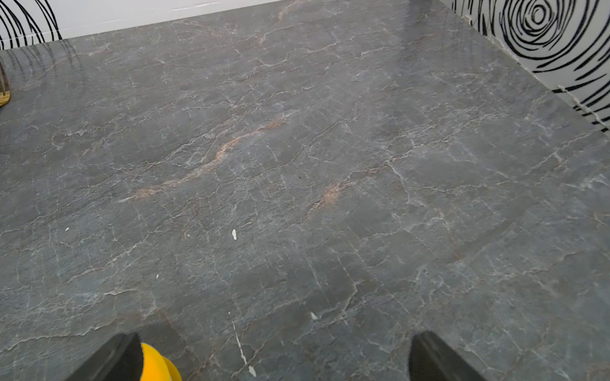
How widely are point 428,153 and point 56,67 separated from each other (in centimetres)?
47.8

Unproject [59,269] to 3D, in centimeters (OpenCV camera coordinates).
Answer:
(-19.0, 5.6, 23.0)

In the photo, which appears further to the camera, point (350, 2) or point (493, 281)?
point (350, 2)

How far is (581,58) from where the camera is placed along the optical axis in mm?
371

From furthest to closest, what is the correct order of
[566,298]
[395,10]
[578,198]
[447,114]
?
1. [395,10]
2. [447,114]
3. [578,198]
4. [566,298]

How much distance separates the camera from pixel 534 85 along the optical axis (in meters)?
0.351

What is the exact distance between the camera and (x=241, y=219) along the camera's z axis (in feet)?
0.843

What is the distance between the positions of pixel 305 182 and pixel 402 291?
11.0cm

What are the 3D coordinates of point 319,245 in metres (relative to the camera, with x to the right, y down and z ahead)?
(0.009, 0.038, 0.244)

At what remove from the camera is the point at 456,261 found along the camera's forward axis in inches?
9.39

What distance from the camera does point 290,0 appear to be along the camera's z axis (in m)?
0.489

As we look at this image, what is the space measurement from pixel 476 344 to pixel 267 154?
0.664 feet

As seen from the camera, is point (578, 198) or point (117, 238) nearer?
point (117, 238)

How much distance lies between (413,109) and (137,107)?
303 mm

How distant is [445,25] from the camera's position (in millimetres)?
429

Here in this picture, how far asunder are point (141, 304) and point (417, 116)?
0.949 ft

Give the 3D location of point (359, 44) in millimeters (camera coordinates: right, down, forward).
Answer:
(68, -177, 407)

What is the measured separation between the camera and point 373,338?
0.683 feet

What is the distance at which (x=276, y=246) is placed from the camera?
243 mm

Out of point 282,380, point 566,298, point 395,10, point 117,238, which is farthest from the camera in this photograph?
point 395,10

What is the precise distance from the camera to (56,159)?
295 mm

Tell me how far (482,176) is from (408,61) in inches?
6.62
